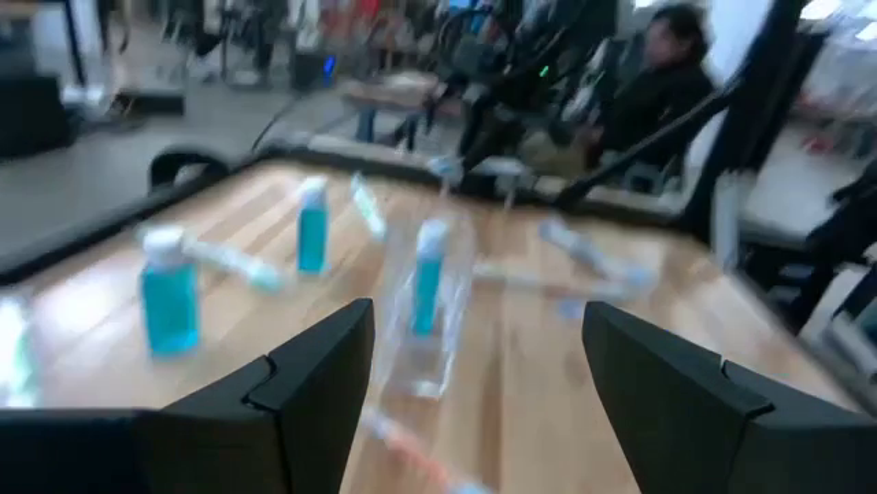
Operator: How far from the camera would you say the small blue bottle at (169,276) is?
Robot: 30.1 centimetres
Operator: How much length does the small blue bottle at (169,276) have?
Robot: 9.5 centimetres
